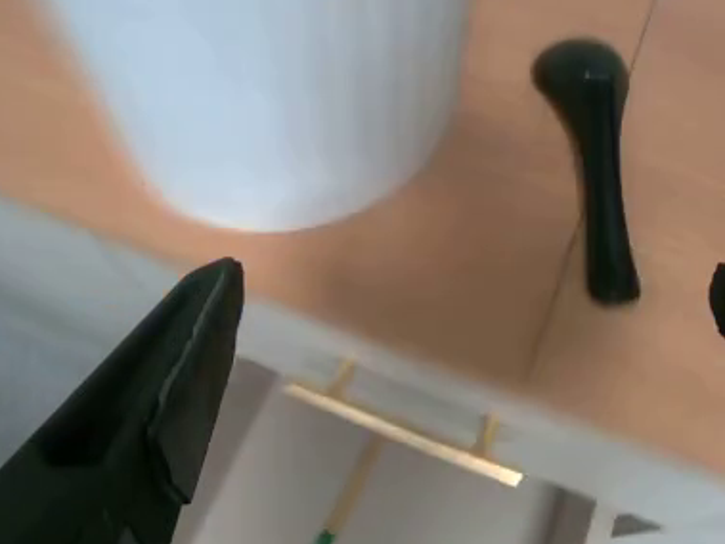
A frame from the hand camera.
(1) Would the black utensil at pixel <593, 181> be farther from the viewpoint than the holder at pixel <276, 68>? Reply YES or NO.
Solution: YES.
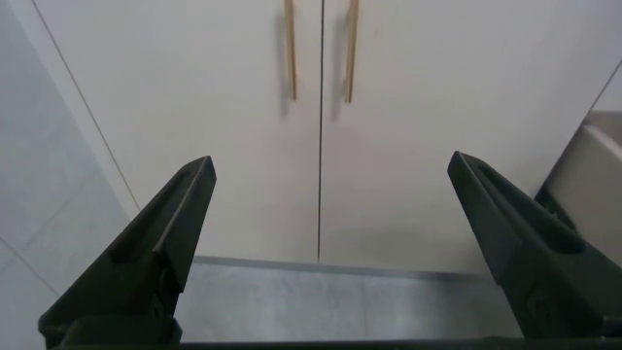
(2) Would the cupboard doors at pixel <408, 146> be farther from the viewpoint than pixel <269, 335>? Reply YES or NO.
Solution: NO.
